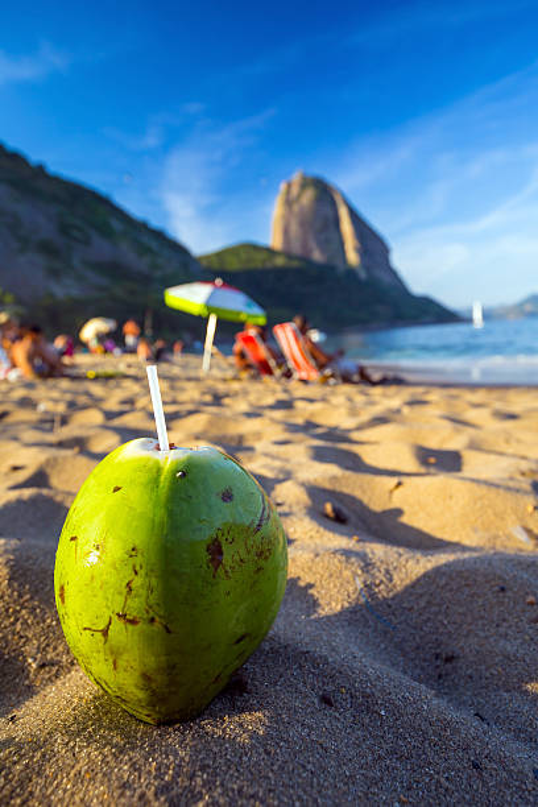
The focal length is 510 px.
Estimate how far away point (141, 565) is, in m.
0.364
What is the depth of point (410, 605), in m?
0.461
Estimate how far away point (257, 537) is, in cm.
37.7
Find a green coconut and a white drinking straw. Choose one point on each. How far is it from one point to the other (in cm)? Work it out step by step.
Green coconut: pixel (168, 575), depth ≈ 36.3 cm
White drinking straw: pixel (157, 406), depth ≈ 38.5 cm
Gap in the image plane ≈ 12.0 cm
Depth gap = 38.5 - 36.3 = 2.2 cm
Total distance = √(gap in the image plane² + depth gap²) = √(12.0² + 2.2²) = 12.2 cm
